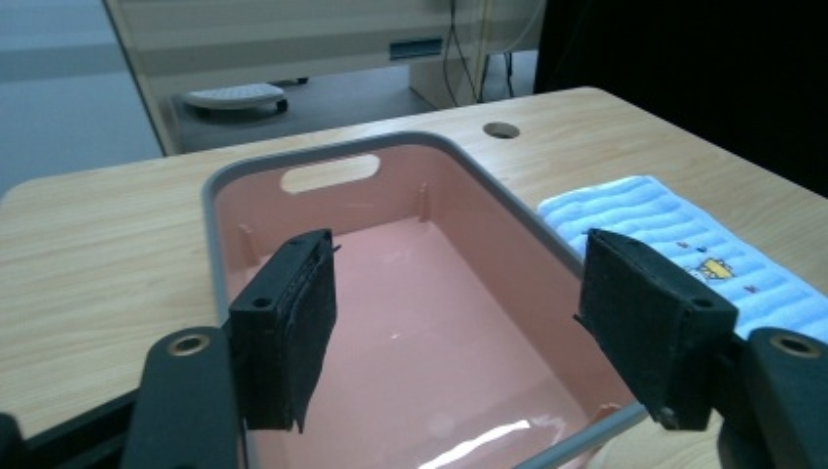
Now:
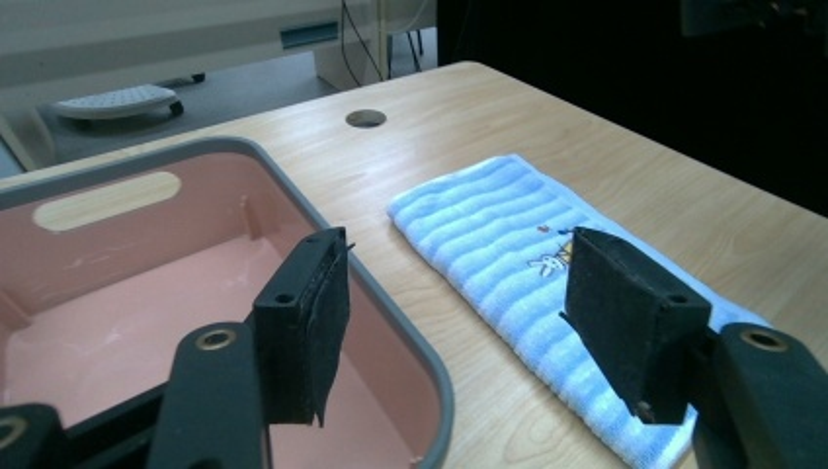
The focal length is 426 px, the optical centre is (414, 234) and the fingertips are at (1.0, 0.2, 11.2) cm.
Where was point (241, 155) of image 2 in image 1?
[434, 148]
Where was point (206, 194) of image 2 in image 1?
[395, 177]
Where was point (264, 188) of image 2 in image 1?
[449, 178]
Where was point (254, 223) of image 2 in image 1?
[426, 208]
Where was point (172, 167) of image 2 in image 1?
[378, 152]
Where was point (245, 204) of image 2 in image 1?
[424, 190]
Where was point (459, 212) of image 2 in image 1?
[603, 220]
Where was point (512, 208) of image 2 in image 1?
[651, 223]
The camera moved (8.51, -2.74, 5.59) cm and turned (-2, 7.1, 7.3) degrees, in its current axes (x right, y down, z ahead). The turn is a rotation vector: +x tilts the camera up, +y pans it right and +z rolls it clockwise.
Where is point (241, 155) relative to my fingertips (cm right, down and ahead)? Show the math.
Match in image 1: (434, 148)
Lens distortion: small
Without the rotation = (434, 148) rotated by (2, -7.1, -7.3) degrees = (369, 134)
Shift in x = 369 - 241 = 128 px
Pixels from centre = 369 - 414 = -45 px
Depth = (focal length * move right - pixels from centre * move ahead) / shift = (426 * 8.51 - (-45) * 5.59) / 128 = (3625.26 - (-251.55)) / 128 = 3876.81 / 128 = 30.3 cm
Right of the camera = (x - centre x) * depth / focal length = (241 - 414) * 30.3 / 426 = -12.3 cm
Down from the camera = (y - centre y) * depth / focal length = (155 - 234) * 30.3 / 426 = -5.6 cm
From the fingertips = (right, down, depth) - fingertips = (-12.3, -5.6, 30.3) - (1.0, 0.2, 11.2) = (-13.3, -5.8, 19.1) cm
Would closing now pinch that exact spot? no
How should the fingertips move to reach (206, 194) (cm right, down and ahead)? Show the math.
Match in image 1: (395, 177)
Lens distortion: small
Without the rotation = (395, 177) rotated by (2, -7.1, -7.3) degrees = (333, 167)
Shift in x = 333 - 206 = 127 px
Pixels from centre = 333 - 414 = -81 px
Depth = (focal length * move right - pixels from centre * move ahead) / shift = (426 * 8.51 - (-81) * 5.59) / 127 = (3625.26 - (-452.79)) / 127 = 4078.05 / 127 = 32.1 cm
Right of the camera ~ -15.8 cm
Down from the camera ~ -3.1 cm
From the fingertips = (right, down, depth) - fingertips = (-15.8, -3.1, 32.1) - (1.0, 0.2, 11.2) = (-16.8, -3.3, 20.9) cm
Would closing now pinch that exact spot? no
